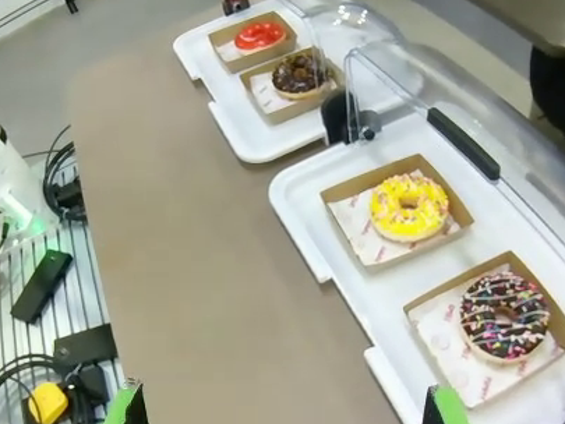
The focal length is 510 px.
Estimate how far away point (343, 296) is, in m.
0.55
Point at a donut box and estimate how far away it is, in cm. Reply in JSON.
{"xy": [479, 381], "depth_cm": 46.3}
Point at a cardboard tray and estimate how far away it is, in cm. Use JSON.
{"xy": [346, 190], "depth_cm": 62.5}
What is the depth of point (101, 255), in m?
0.69
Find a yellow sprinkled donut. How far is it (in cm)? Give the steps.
Pixel: (408, 207)
Endpoints: (371, 208), (448, 208)
Span in pixels = 448 - 371 = 77 px
Actual span: about 9.1 cm
Depth = focal length * actual span / span in pixels = 510 * 9.1 / 77 = 60.3 cm
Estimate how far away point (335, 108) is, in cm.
65.6
